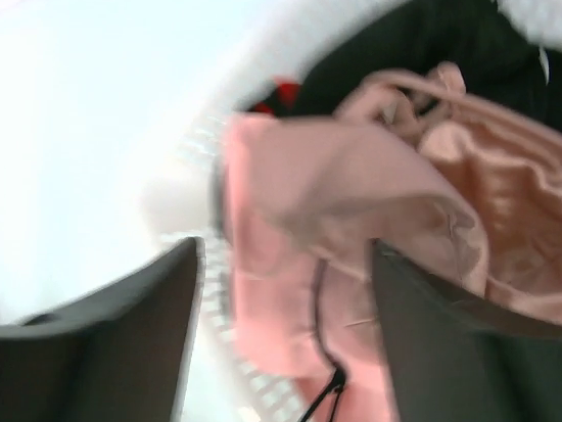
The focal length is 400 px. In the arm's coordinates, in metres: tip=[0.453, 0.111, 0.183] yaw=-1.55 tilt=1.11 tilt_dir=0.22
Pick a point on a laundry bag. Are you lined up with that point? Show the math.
Laundry bag: pixel (558, 8)
Going straight down, the gripper lands at: (338, 254)
Offset right in the picture: about 0.116 m
Offset up in the picture: about 0.118 m
Picture right, in the arm's axes = (cos(yaw), sin(yaw)) = (cos(-1.55), sin(-1.55)) = (0.021, -1.000)
Picture up, in the arm's axes = (-sin(yaw), cos(yaw)) = (1.000, 0.021)
Move = offset right * picture right + offset up * picture up = 0.116 * (0.021, -1.000) + 0.118 * (1.000, 0.021) = (0.120, -0.114) m
New position = tip + move = (0.453, 0.111) + (0.120, -0.114) = (0.573, -0.003) m
Distance to move = sqrt(0.120^2 + (-0.114)^2) = 0.166 m
Lined up (within 0.02 m)? 0.166 >= 0.02, so no
